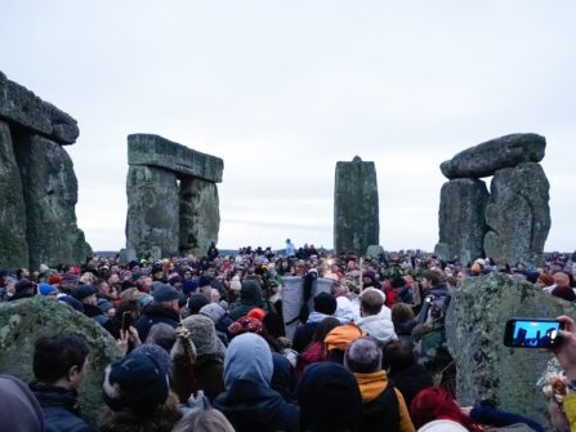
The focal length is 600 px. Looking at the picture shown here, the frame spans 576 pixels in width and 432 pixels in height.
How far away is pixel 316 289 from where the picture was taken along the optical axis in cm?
641

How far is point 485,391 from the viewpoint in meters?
3.28

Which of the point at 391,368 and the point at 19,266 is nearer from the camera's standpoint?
the point at 391,368

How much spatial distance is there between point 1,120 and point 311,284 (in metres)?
6.77

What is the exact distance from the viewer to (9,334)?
9.24 ft

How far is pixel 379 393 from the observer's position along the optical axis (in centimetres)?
268

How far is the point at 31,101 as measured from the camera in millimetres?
11178

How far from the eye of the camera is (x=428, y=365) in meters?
4.28

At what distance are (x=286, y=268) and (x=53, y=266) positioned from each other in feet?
15.5

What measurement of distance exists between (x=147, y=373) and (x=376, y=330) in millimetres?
2447

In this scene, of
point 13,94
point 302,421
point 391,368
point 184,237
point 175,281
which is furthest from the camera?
point 184,237

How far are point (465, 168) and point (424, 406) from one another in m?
18.9

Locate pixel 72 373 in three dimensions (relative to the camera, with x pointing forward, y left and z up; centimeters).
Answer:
(236, 82, -60)

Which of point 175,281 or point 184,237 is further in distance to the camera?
point 184,237

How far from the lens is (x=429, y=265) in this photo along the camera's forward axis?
12932 millimetres

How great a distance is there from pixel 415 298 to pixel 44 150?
8.31m

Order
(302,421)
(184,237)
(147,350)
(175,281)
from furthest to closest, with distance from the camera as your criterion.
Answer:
(184,237)
(175,281)
(147,350)
(302,421)

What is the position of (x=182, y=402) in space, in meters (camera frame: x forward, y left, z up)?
(3.06, 0.53, -0.94)

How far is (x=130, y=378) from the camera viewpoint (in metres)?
2.15

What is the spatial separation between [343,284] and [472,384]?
435cm

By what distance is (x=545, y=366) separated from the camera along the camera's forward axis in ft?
10.9

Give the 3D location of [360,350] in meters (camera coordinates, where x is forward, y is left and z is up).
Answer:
(2.75, -0.33, -0.61)

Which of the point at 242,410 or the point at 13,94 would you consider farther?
the point at 13,94
